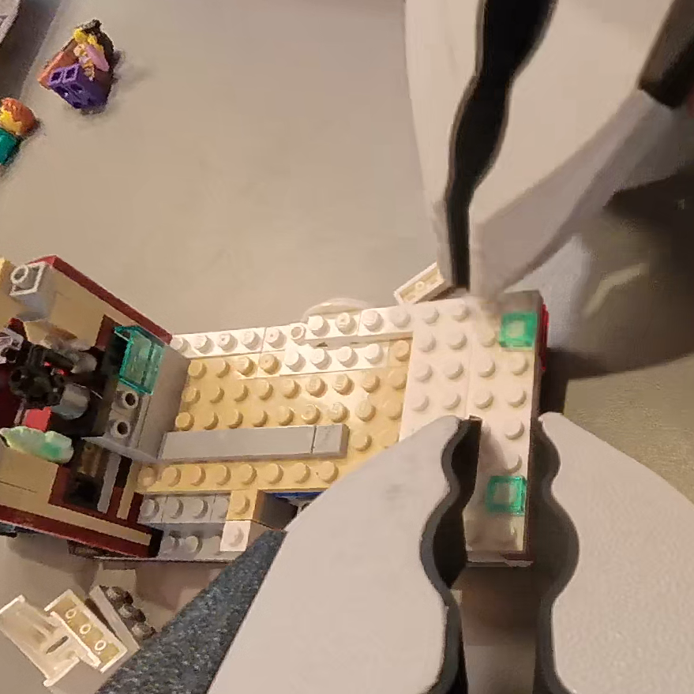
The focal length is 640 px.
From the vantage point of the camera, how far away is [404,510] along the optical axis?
0.315 ft

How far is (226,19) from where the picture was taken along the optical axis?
32.6cm

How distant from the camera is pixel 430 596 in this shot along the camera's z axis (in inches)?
3.05

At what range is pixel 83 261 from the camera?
291mm

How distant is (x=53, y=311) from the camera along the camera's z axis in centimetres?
17.6

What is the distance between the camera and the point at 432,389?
15.3cm

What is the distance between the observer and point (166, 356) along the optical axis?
0.194 meters
